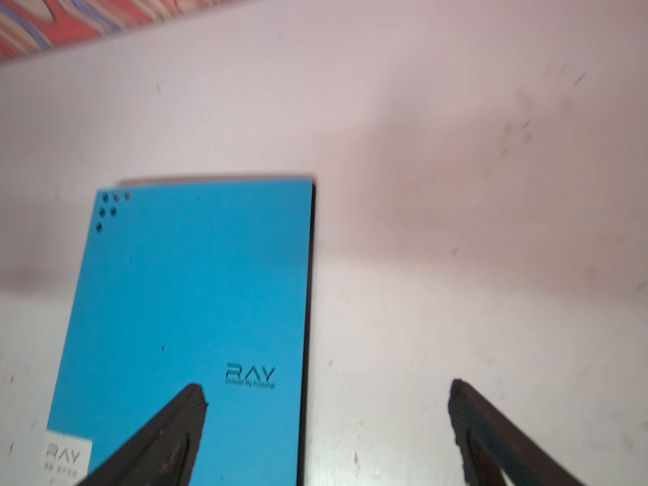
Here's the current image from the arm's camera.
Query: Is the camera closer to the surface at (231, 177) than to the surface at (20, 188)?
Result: yes
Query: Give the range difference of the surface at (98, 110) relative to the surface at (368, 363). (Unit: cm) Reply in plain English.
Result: Roughly 14.0 cm farther from the camera.
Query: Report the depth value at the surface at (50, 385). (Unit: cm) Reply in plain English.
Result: Close to 28.3 cm.
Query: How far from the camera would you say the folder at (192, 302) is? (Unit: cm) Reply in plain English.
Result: Somewhere near 24.2 cm.
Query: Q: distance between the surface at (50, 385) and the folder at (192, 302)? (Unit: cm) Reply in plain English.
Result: Around 19.5 cm.
